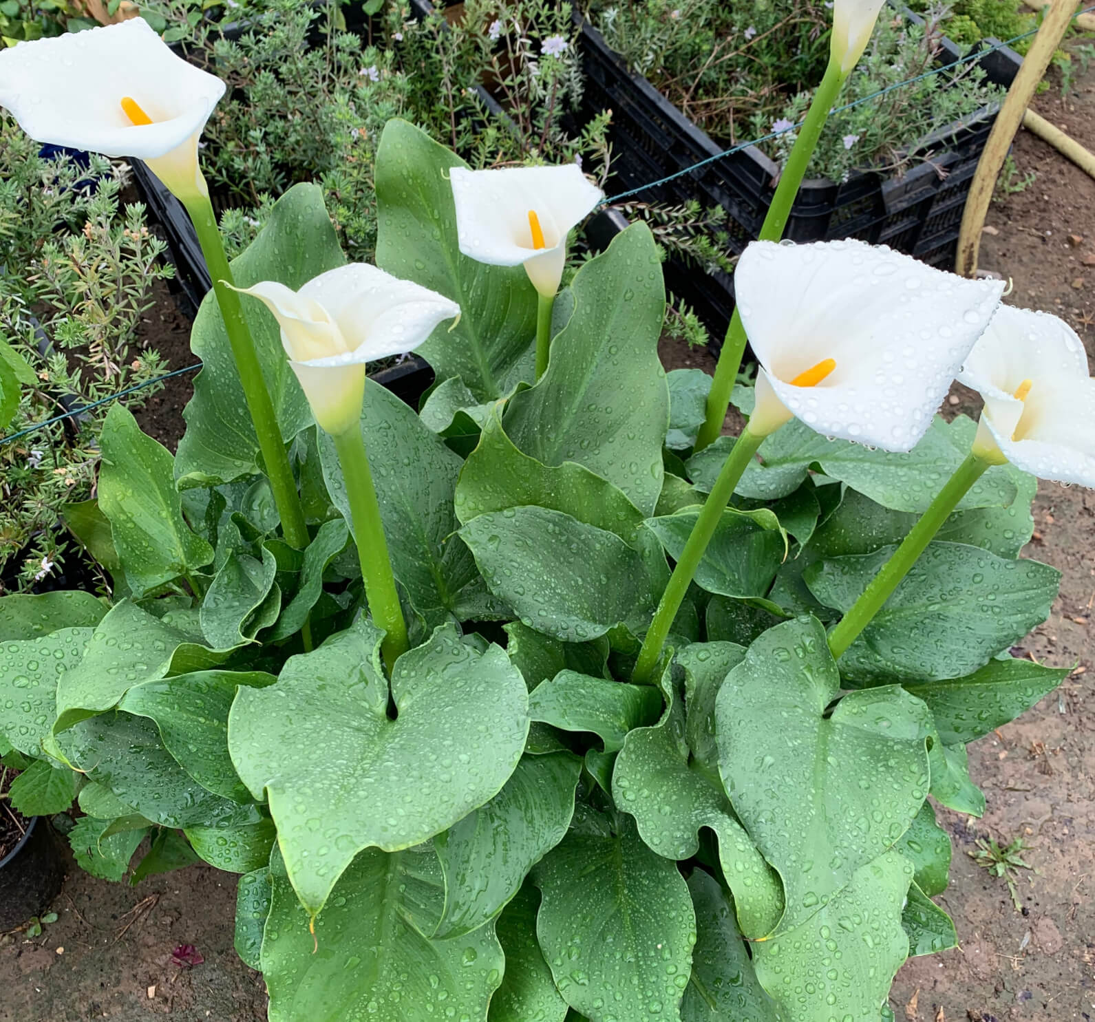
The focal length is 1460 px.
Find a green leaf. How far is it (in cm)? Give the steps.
Location: (862, 466)
Edges: (687, 462), (1010, 472)
Size in the image = sqrt((1010 - 687)^2 + (472 - 462)^2) = 323 px
Real size: about 23.6 cm
Depth = focal length * real size / size in the image = 1460 * 23.6 / 323 = 106.7 cm
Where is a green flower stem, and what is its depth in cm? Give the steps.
Location: (771, 235)
Edges: (698, 448), (833, 60)
Size in the image = sqrt((833 - 698)^2 + (448 - 60)^2) = 411 px
Real size: about 27.0 cm
Depth = focal length * real size / size in the image = 1460 * 27.0 / 411 = 95.9 cm
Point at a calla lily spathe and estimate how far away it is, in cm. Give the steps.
Location: (856, 338)
Edges: (742, 322), (968, 351)
Size in the image = sqrt((968 - 742)^2 + (351 - 322)^2) = 228 px
Real size: about 11.8 cm
Depth = focal length * real size / size in the image = 1460 * 11.8 / 228 = 75.6 cm
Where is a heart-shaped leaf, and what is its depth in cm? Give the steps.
Location: (817, 762)
Edges: (784, 625), (846, 881)
Size in the image = sqrt((846 - 784)^2 + (881 - 625)^2) = 263 px
Real size: about 16.3 cm
Depth = focal length * real size / size in the image = 1460 * 16.3 / 263 = 90.5 cm
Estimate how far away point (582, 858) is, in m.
0.991
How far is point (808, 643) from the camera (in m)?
0.956
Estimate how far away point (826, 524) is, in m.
1.105
